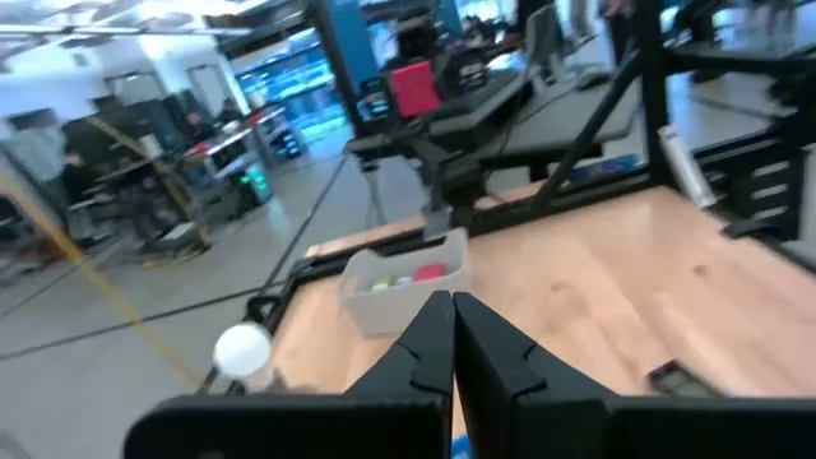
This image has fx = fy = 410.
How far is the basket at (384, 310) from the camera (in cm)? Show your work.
Physical size ≈ 18.7 cm
Edges: (341, 300), (470, 271)
Size in pixels = √((470 - 341)² + (300 - 271)²) = 132 px
Distance = focal length · physical size / size in pixels = 410 · 18.7 / 132 = 58.1 cm
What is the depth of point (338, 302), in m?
0.740
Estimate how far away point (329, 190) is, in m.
4.636
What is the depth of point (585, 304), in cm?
53.8
